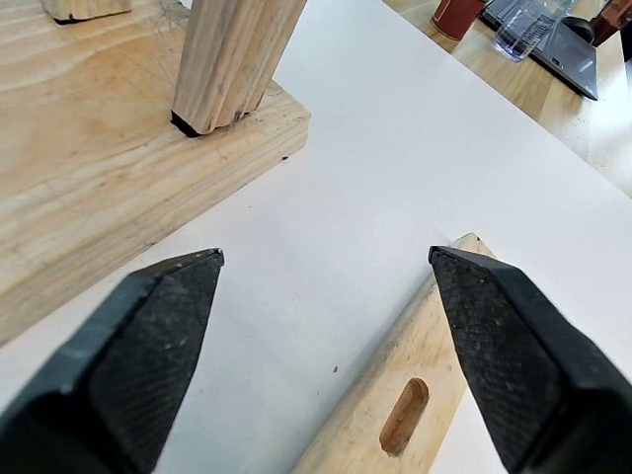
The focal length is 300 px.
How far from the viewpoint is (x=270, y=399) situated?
118 millimetres

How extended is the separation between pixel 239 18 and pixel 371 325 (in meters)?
0.136

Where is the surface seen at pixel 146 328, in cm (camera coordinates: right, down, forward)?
(-3.6, 1.7, 6.2)

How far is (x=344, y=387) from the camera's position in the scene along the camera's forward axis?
130mm

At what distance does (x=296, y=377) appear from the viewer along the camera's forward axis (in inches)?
4.94

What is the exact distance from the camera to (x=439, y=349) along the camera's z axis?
0.124m

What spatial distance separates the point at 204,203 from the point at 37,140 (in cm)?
6.5

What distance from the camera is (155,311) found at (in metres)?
0.065

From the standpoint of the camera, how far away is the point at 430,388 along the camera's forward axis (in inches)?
4.52

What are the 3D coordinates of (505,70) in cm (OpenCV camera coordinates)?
(24.3, -23.4, 39.6)

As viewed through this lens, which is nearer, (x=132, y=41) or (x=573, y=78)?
(x=132, y=41)

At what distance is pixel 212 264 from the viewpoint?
0.094 meters

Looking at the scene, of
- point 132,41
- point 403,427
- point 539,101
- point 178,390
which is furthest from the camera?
point 539,101

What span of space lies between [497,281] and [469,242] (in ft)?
0.397

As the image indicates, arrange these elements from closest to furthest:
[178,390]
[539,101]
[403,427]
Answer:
[178,390], [403,427], [539,101]

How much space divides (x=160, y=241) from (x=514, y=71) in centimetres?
49.3

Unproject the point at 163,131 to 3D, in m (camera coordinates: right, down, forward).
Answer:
(-0.071, -0.052, 0.134)

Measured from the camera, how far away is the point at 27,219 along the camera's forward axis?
9.9cm

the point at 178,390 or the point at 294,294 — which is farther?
the point at 294,294

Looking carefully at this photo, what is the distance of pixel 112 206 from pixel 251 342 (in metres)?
0.075

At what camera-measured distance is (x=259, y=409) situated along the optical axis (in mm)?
115

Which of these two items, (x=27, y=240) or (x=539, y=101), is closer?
(x=27, y=240)

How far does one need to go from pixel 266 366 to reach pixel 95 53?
0.170 metres
